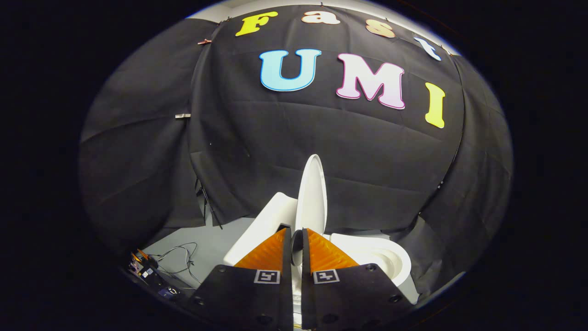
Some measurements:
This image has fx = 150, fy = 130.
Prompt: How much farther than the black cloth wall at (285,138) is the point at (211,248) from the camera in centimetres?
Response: 18.4 centimetres.

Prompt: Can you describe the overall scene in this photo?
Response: A gripper with black and orange fingers points toward some white objects on a light grey surface. Behind them hangs dark fabric decorated with large colourful letters. The view is round, with black around the edges.

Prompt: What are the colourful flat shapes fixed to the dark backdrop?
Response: They are large decorative letters.

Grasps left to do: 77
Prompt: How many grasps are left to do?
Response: 77 grasps

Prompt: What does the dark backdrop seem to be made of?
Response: Black cloth

